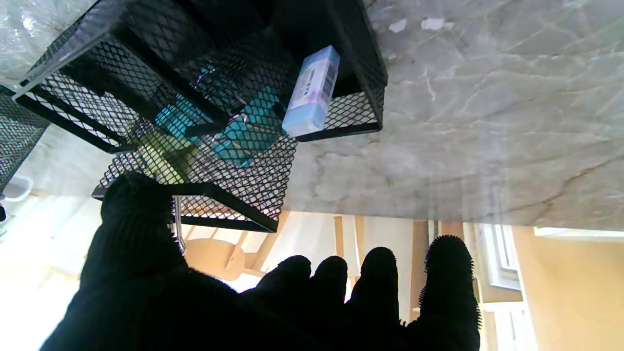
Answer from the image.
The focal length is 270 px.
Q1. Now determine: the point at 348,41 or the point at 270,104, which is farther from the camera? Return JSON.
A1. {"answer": "point at 270,104"}

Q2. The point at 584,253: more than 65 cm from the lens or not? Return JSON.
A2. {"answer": false}

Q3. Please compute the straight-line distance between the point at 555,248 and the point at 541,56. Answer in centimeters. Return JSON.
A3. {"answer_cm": 26.3}

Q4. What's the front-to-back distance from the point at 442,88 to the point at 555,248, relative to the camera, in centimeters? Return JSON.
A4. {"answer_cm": 13.0}

